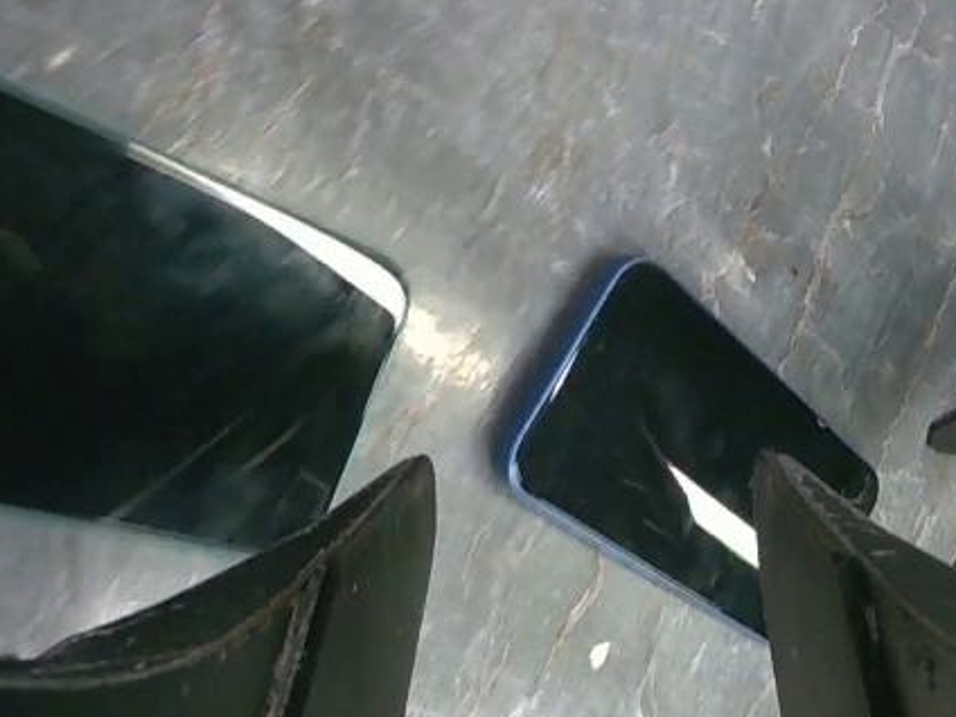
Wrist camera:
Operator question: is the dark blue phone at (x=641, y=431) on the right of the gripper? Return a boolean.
true

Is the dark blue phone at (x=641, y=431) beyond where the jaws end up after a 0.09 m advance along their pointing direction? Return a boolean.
false

